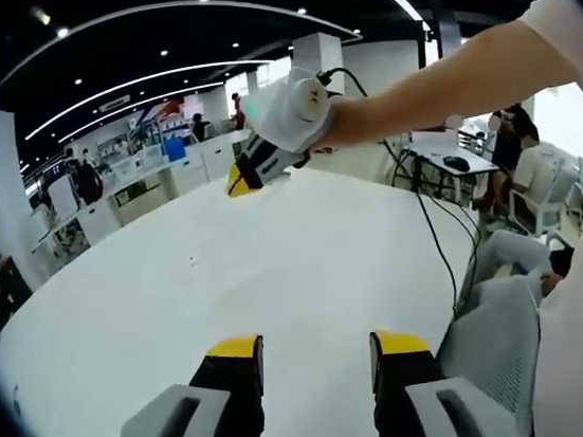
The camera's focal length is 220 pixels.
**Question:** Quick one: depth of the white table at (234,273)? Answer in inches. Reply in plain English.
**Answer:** The range from the camera to the white table at (234,273) is 19.9 inches.

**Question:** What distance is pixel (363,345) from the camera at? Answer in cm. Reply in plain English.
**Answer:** The range from the camera to pixel (363,345) is 30.6 centimeters.

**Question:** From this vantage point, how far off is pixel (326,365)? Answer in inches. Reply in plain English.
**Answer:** From the viewpoint of this photo, pixel (326,365) is 11.3 inches away.

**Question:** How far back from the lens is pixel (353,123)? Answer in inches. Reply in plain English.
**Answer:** Pixel (353,123) has a depth from the camera of 8.7 inches.

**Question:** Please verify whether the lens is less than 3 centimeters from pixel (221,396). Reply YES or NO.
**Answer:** NO

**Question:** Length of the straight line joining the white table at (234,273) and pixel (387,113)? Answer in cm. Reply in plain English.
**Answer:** The distance from the white table at (234,273) to pixel (387,113) is 45.2 centimeters.

